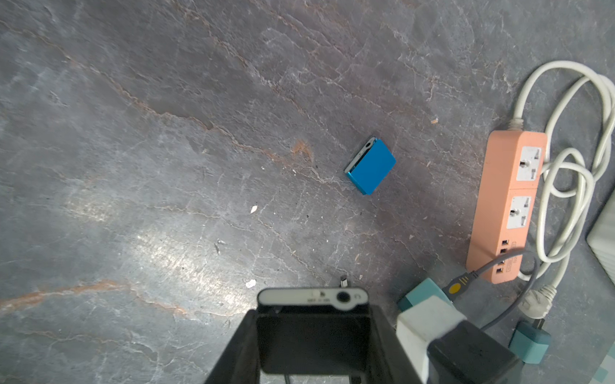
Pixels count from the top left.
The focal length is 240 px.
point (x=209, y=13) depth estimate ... 152 millimetres.
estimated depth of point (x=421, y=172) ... 239 millimetres.
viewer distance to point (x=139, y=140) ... 152 millimetres.
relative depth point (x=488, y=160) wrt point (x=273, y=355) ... 177 millimetres.
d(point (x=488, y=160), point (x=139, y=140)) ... 324 millimetres.
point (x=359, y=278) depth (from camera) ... 237 millimetres.
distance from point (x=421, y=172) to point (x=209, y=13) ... 215 millimetres.
